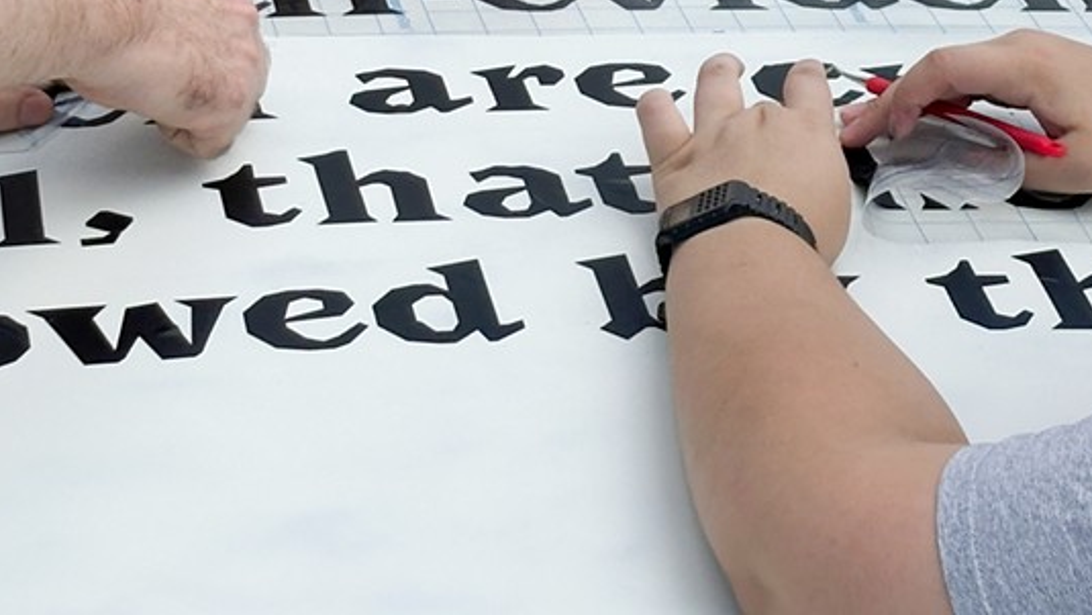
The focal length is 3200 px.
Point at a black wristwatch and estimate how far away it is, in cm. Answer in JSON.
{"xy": [721, 213], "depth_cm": 128.7}
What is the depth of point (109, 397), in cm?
122.7
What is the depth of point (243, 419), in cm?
121.9
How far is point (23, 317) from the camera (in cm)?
126.6
